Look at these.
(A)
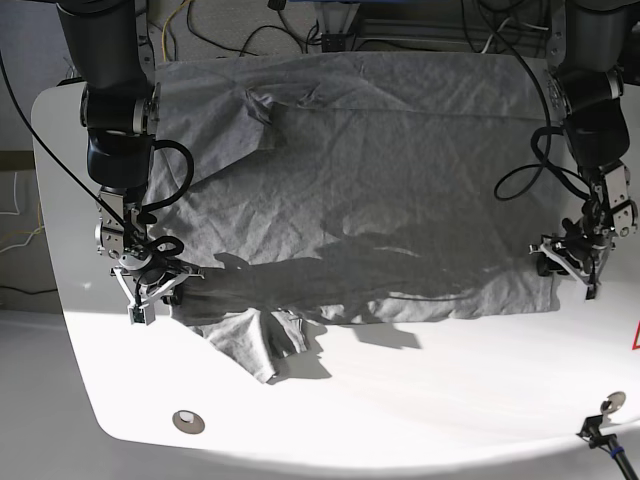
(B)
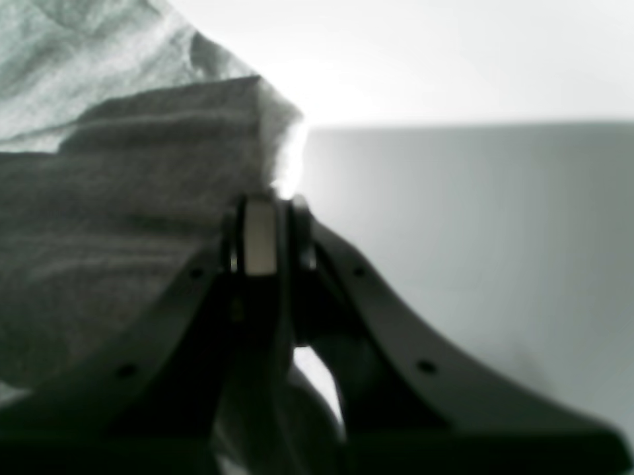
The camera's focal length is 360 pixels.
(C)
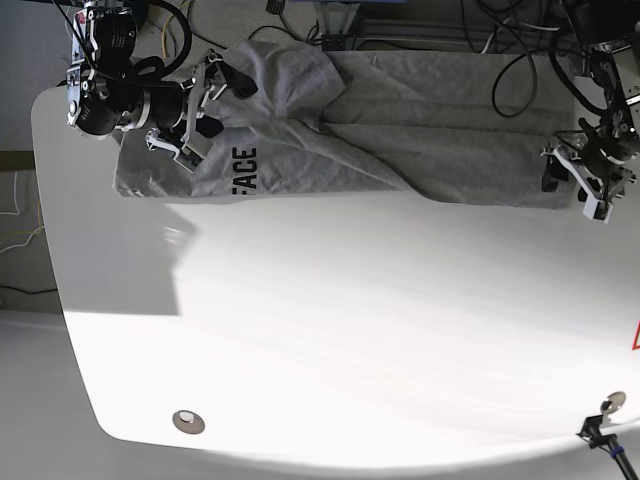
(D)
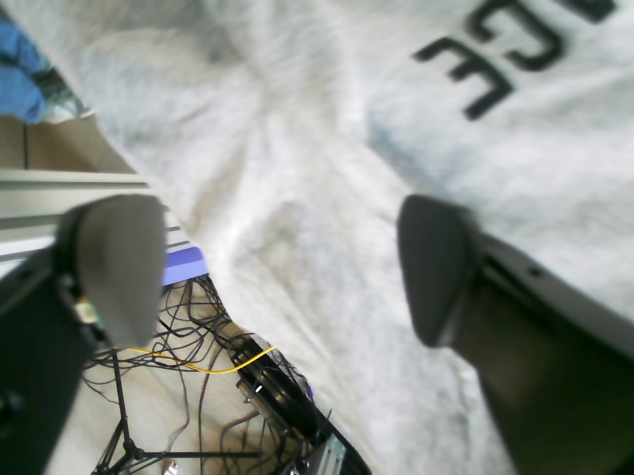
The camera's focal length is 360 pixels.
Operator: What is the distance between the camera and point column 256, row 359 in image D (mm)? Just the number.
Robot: 1068
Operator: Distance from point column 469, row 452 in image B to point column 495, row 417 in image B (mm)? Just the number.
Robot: 12
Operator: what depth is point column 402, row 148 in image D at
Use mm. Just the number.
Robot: 172
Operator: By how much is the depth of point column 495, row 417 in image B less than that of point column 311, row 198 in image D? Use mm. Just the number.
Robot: 131
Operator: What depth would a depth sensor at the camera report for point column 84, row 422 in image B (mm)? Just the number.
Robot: 45
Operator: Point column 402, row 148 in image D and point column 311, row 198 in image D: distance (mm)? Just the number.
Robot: 48
